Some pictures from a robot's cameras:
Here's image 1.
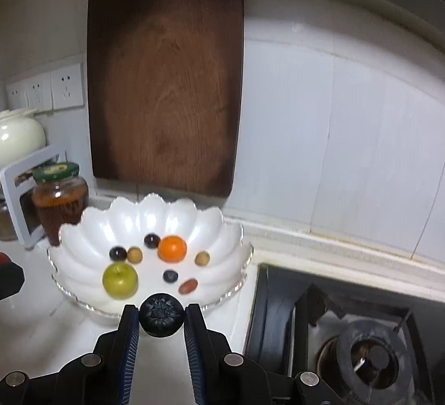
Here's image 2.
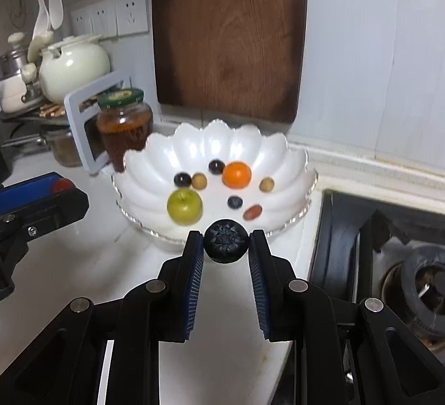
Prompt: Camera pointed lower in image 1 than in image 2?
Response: No.

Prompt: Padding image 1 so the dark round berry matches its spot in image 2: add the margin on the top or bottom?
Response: Bottom.

